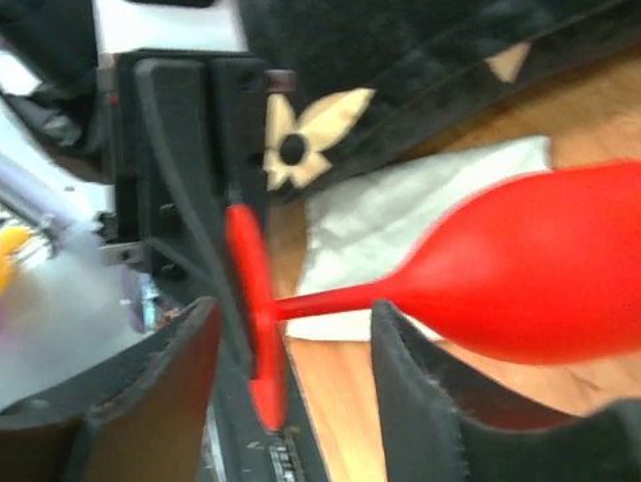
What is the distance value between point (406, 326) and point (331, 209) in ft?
1.402

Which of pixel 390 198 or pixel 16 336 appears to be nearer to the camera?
pixel 390 198

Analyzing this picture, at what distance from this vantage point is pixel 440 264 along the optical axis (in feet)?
0.602

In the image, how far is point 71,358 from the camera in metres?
0.661

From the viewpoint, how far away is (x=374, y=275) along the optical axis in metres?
0.486

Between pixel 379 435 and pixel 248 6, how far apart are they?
1.301 ft

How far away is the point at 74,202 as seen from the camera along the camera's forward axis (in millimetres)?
509

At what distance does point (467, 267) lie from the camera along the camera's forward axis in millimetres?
179

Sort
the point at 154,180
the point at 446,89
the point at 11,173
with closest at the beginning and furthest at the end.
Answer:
the point at 154,180 < the point at 446,89 < the point at 11,173

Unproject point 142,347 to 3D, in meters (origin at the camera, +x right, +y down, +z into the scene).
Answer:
(-0.035, 0.021, 0.102)

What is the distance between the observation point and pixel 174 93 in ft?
0.637

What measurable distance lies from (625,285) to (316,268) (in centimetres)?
35.6

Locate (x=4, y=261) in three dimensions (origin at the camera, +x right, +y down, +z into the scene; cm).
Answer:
(-52.8, 3.5, 85.9)

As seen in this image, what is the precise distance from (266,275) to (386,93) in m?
0.313

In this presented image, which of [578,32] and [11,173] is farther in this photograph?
[11,173]

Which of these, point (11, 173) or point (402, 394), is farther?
point (11, 173)

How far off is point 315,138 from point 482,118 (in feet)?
0.664

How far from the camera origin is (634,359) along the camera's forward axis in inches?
14.09

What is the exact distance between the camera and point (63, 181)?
485 mm

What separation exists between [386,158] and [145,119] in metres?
0.359

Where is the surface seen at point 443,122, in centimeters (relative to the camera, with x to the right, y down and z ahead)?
(12.2, -11.7, 51.7)

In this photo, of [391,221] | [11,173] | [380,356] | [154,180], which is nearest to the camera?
[380,356]

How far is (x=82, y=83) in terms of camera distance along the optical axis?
263mm
